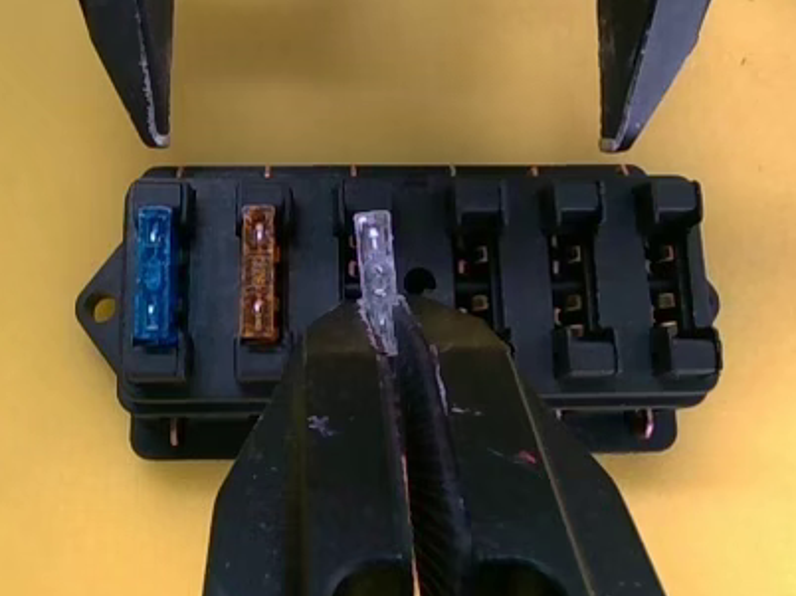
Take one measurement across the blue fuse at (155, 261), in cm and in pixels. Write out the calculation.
Real span: about 2.1 cm
Edges: (155, 206), (155, 345)
Span in the image = 345 - 206 = 139 px
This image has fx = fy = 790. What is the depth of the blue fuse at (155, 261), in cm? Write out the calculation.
Depth = focal length * real span / span in the image = 790 * 2.1 / 139 = 11.9 cm
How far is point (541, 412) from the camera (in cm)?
7.1
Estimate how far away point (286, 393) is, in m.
0.075
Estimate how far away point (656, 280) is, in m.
0.124
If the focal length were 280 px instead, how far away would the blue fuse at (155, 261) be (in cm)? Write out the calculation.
Depth = focal length * real span / span in the image = 280 * 2.1 / 139 = 4.2 cm
